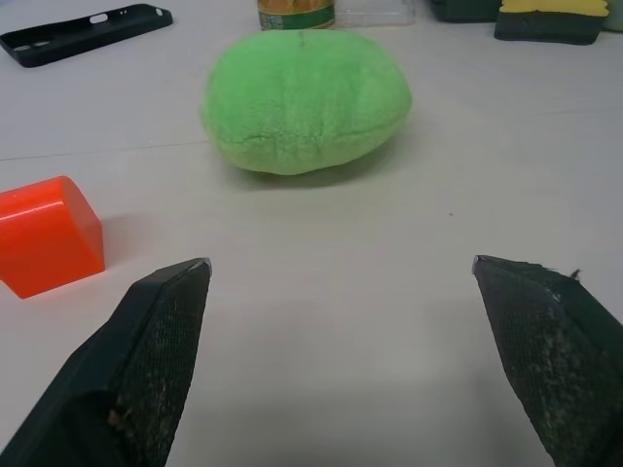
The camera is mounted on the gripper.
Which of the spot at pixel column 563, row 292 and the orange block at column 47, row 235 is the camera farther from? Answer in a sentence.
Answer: The farther one is the orange block at column 47, row 235.
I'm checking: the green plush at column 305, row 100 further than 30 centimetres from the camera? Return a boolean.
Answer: False
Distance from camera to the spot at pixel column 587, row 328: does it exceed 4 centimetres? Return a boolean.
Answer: True
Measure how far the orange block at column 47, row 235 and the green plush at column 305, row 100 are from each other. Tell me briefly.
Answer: Approximately 10.6 centimetres.
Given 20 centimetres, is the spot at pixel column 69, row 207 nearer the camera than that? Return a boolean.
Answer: True
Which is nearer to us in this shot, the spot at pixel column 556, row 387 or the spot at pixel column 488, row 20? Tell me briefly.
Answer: The spot at pixel column 556, row 387, I think.
